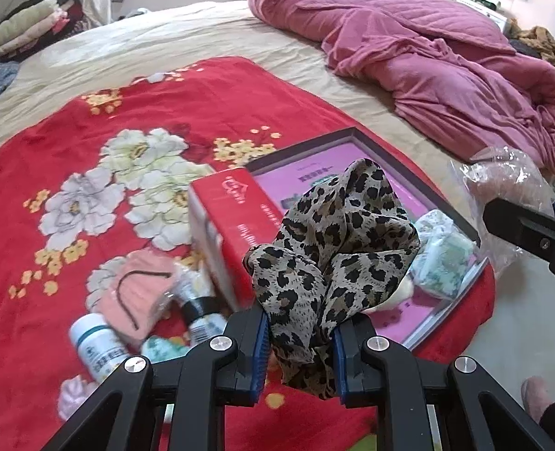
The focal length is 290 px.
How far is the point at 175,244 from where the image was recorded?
32.6 cm

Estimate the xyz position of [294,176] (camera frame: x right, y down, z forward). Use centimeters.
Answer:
(2.4, -7.0, 40.6)

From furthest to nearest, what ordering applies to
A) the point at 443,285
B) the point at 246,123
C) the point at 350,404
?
the point at 246,123
the point at 443,285
the point at 350,404

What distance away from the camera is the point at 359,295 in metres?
0.095

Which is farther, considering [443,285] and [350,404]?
[443,285]

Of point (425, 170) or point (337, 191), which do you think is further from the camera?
point (425, 170)

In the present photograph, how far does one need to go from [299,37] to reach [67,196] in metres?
0.905

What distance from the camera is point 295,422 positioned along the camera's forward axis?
208mm

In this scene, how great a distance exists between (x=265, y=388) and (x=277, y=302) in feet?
0.598

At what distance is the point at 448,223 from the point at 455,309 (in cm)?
11.8

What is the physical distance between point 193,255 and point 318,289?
0.818 feet

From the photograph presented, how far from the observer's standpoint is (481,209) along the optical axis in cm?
11.9

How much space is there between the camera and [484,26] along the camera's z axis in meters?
0.514

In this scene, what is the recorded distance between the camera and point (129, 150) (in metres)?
0.433

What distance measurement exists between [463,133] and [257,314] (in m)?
0.543

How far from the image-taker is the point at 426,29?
1.943 feet

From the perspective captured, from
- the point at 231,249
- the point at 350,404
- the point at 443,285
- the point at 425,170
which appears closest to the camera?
the point at 350,404

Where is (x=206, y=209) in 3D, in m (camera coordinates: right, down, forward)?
(-0.066, -0.015, 0.260)

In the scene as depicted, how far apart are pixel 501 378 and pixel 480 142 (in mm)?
778

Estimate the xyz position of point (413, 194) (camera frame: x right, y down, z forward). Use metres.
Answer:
(0.206, -0.046, 0.398)

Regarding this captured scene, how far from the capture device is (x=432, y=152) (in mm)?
479

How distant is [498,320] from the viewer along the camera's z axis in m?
0.749

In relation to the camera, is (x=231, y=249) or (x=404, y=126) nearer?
(x=231, y=249)
